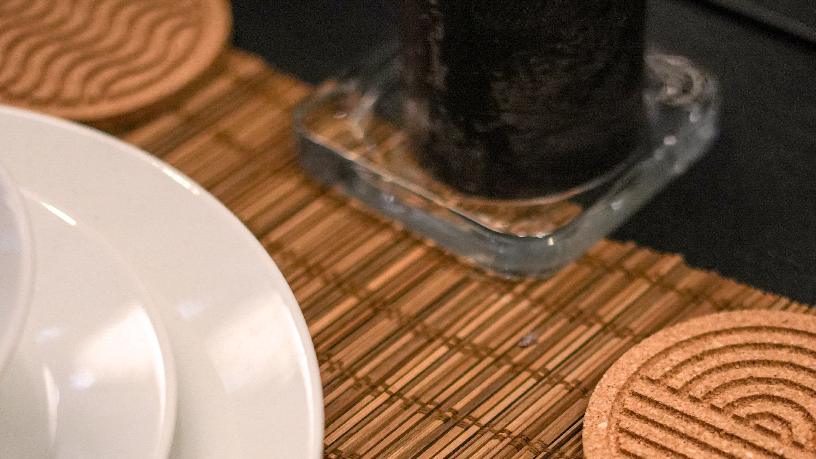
How far is the round cork coaster at pixel (765, 446) to the clear glass candle holder at pixel (497, 226) (inches)? Answer: Roughly 4.9 inches
I'd like the distance from the camera to the round cork coaster at pixel (765, 446). In inches, please. Answer: Roughly 17.0 inches
Tell me how far into the scene the clear glass candle holder sits, measured from the camera. In inches, please. Answer: Roughly 20.1 inches
Please, the length of the clear glass candle holder (inches)? Answer: Roughly 4.9 inches
